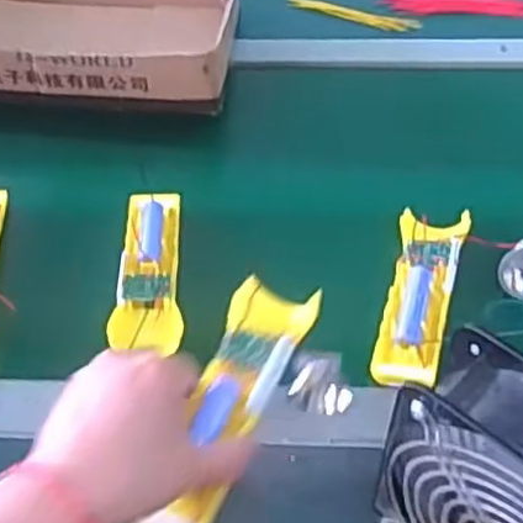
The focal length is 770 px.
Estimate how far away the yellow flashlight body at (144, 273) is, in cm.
59.4
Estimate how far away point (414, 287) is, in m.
0.55
